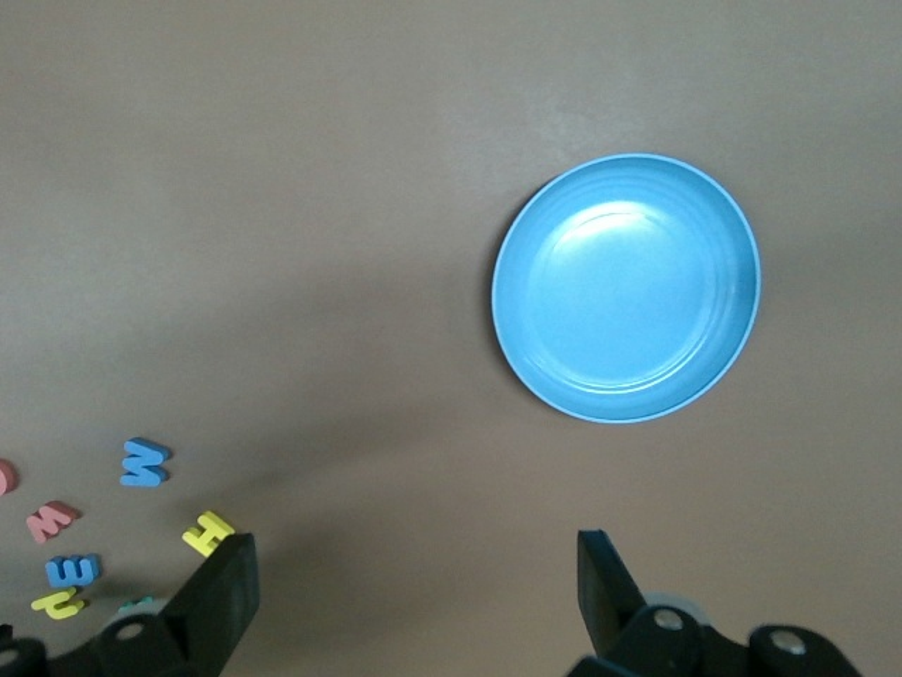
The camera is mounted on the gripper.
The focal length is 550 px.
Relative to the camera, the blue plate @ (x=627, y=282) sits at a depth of 16.3 in.
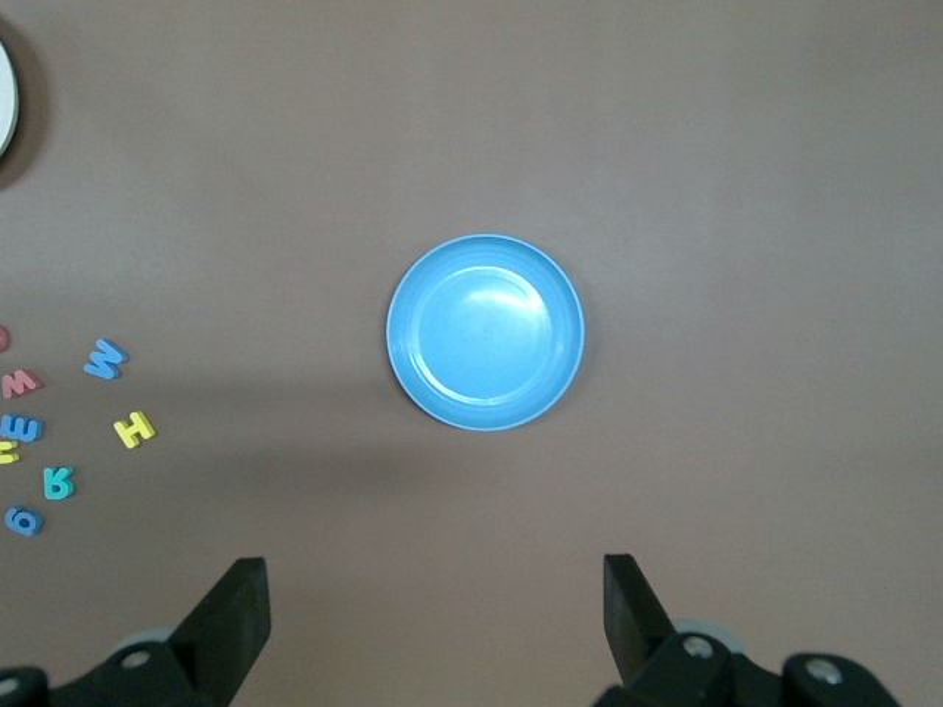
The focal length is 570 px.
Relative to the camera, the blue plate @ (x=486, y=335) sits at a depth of 23.3 in.
